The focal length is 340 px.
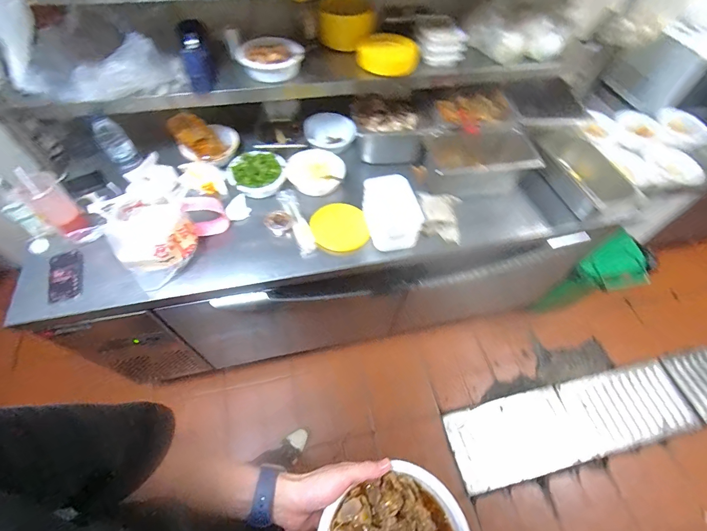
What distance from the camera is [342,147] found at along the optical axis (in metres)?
1.165

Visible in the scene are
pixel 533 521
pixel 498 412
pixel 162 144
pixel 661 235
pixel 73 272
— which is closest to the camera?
pixel 73 272

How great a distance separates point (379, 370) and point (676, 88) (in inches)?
63.99

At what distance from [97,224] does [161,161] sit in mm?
256

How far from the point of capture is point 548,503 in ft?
4.217

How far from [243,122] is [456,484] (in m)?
1.574

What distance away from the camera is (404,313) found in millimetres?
1565

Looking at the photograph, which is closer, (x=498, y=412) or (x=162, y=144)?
(x=162, y=144)

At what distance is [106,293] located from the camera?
850 mm

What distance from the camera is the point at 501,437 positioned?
144.6cm

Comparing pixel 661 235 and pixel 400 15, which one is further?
pixel 661 235

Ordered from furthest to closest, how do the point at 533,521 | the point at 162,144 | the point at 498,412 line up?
the point at 498,412, the point at 533,521, the point at 162,144

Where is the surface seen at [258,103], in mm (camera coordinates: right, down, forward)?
(-295, -504, 1047)

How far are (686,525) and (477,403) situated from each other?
832 mm

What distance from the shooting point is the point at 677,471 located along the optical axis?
4.908 ft

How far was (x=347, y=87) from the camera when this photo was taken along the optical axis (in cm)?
106.7

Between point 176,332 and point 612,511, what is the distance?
1.719 metres

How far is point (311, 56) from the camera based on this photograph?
3.740 ft

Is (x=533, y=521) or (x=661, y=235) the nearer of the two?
(x=533, y=521)

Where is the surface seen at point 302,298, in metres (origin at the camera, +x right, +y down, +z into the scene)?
(-0.143, 0.093, 0.948)

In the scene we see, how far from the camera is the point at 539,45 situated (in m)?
1.105

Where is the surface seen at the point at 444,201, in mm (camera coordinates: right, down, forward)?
(279, -194, 1027)

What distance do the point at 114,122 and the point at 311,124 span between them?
594 millimetres
